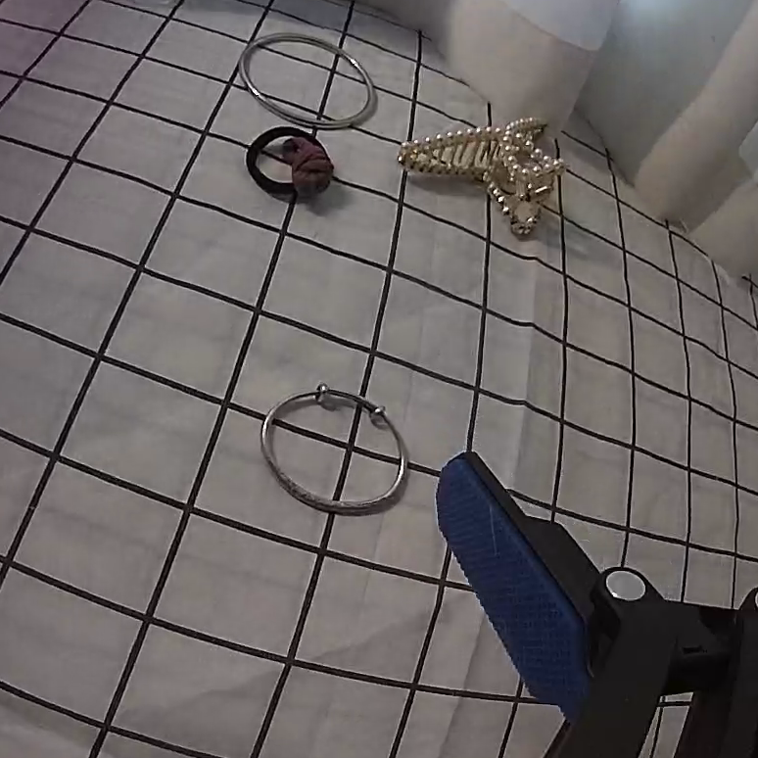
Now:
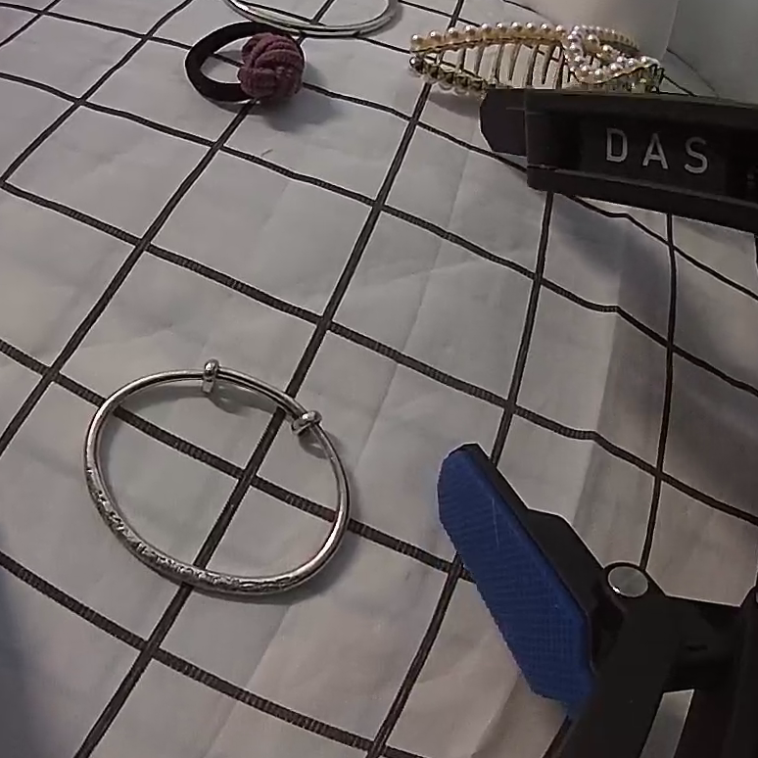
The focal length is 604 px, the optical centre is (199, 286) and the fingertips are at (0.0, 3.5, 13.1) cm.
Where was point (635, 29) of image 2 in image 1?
[546, 112]
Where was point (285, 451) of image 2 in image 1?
[365, 433]
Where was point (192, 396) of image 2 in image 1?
[312, 406]
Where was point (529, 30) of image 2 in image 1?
[477, 135]
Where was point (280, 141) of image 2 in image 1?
[321, 224]
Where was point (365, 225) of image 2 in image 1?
[384, 285]
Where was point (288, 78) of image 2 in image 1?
[325, 181]
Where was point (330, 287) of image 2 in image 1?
[371, 329]
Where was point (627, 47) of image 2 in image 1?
[540, 131]
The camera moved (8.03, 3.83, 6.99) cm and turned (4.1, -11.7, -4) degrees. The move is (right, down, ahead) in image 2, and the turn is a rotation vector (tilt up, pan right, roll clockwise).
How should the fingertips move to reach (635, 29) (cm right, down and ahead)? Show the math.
Same point in image 1: (546, 112)
Lens distortion: too large to triangulate
Estimated depth ≈ 17.6 cm
Right of the camera ≈ 17.2 cm
Down from the camera ≈ -10.1 cm
From the fingertips = (right, down, depth) − fingertips = (17.2, -10.1, 17.6) − (0.0, 3.5, 13.1) = (17.2, -13.6, 4.5) cm
Would closing now pinch that exact spot? no
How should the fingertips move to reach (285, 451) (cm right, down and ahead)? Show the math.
Same point in image 1: (365, 433)
Lens distortion: small
Corrected for the turn = (365, 433) rotated by (-4.1, 11.7, 4) degrees = (499, 511)
Parallax in x = 499 − 285 = 214 px
Pixels from centre = 499 − 199 = 300 px
Depth = (focal length × move right − pixels from centre × move ahead) ÷ parallax = (604 × 8.03 − 300 × 6.99) ÷ 214 = (4850.12 − 2097) ÷ 214 = 2753.12 ÷ 214 = 12.9 cm
Right of the camera = (x − centre x) × depth ÷ focal length = (285 − 199) × 12.9 ÷ 604 = 1.8 cm
Down from the camera = (y − centre y) × depth ÷ focal length = (451 − 286) × 12.9 ÷ 604 = 3.5 cm
From the fingertips = (right, down, depth) − fingertips = (1.8, 3.5, 12.9) − (0.0, 3.5, 13.1) = (1.8, 0.0, -0.2) cm
Would closing now pinch that exact spot? yes
